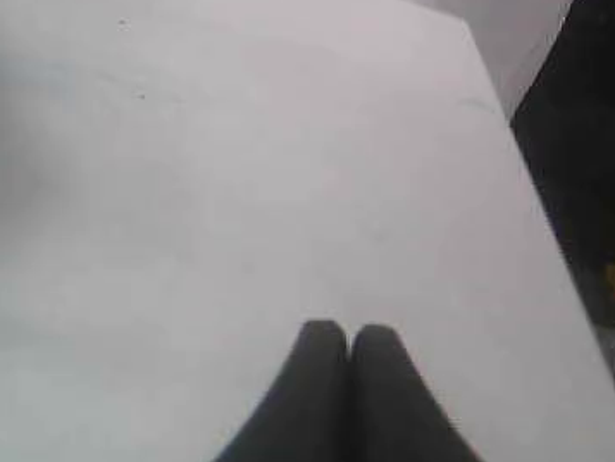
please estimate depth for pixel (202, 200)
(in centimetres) Around 42.3 cm.
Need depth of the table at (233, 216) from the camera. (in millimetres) I'd say 422 mm.
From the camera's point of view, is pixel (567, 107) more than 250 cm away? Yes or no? No
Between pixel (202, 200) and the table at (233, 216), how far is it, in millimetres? Around 17 mm, point to point.
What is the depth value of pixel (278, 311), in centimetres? That's 37.9 cm.
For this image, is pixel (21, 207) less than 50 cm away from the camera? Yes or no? Yes
